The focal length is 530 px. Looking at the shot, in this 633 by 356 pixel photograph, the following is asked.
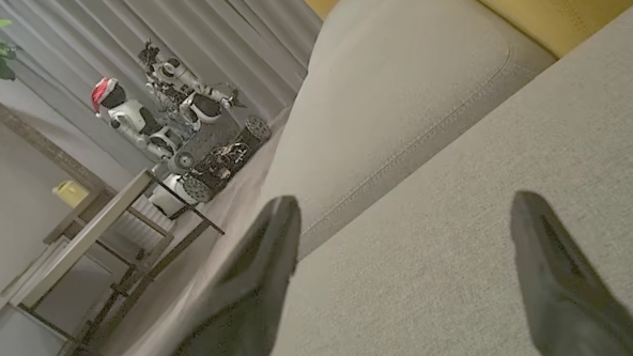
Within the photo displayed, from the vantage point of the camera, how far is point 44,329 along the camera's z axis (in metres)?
2.691

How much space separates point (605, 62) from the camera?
1.167 ft

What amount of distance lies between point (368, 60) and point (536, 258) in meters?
1.000

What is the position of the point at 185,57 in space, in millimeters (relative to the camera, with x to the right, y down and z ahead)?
(-945, -888, 4032)

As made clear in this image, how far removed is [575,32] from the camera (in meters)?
0.556

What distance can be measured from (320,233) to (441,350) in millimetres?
457

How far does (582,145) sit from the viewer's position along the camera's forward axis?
30.1 centimetres

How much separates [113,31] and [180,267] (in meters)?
2.123

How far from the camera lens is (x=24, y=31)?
4110mm

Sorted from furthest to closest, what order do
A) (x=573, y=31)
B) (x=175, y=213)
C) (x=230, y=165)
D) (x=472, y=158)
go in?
(x=175, y=213)
(x=230, y=165)
(x=573, y=31)
(x=472, y=158)

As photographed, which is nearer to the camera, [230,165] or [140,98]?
[230,165]

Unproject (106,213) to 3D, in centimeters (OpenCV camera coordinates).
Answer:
(-86.8, 14.7, 236.0)

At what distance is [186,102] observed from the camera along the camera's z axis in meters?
3.692

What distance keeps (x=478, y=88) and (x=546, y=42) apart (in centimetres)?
10.7

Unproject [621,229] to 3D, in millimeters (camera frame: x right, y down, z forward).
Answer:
(146, 25, 235)

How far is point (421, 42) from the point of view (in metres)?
0.871

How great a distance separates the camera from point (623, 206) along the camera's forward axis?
244mm

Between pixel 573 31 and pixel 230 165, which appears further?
pixel 230 165

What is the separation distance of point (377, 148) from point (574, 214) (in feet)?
1.467

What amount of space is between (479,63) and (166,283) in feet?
7.705

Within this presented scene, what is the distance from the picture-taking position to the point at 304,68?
3969mm

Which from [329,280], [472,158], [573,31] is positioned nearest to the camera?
[472,158]

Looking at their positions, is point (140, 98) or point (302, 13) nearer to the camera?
point (302, 13)
